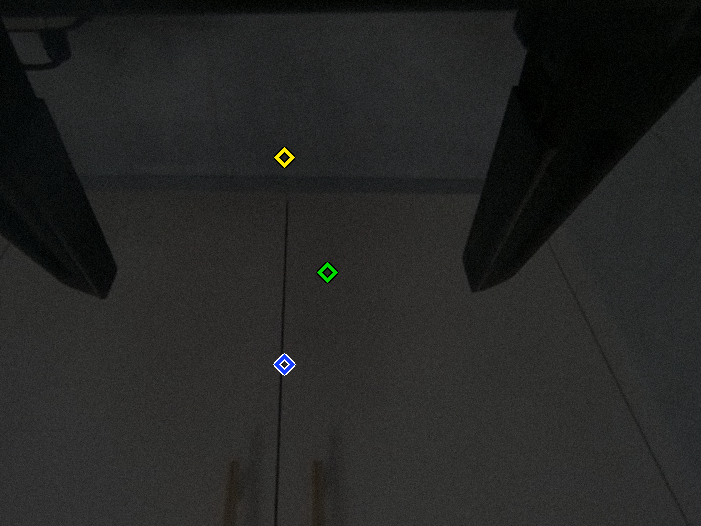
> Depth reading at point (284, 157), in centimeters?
82.8
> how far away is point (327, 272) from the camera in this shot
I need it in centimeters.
65.2
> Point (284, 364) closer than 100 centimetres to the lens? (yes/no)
yes
